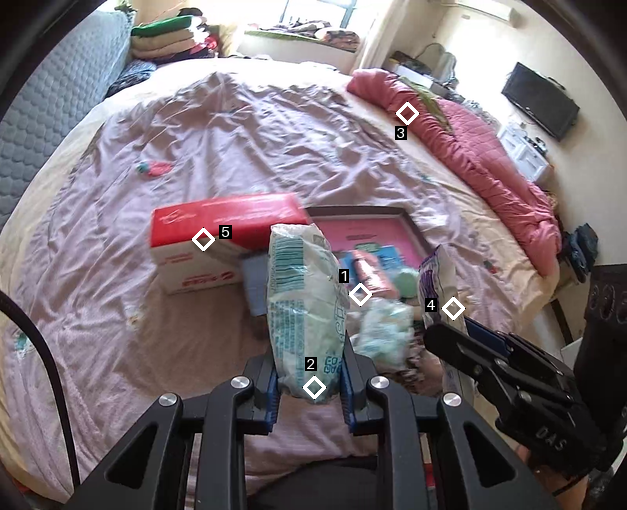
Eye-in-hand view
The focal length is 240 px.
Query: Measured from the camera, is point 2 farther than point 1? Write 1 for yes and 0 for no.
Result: 0
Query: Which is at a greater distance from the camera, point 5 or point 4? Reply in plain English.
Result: For point 5 versus point 4, the deeper object is point 5.
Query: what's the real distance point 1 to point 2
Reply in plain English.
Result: Measured in 3D, the distance from point 1 to point 2 is 220 mm.
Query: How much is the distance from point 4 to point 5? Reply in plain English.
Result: Taking depth into account, point 4 and point 5 are 219 mm apart.
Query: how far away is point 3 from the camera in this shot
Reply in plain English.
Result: Seen from the camera, point 3 lies at a depth of 820 mm.
